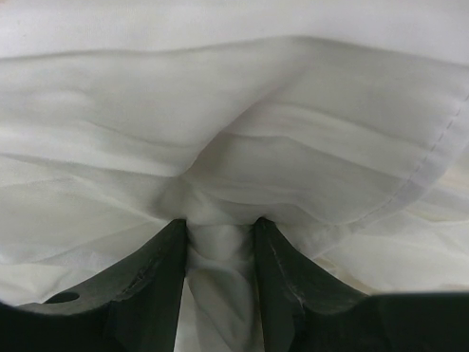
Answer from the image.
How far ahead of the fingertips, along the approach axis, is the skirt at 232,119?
0.9 in
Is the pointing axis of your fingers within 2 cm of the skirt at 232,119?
No
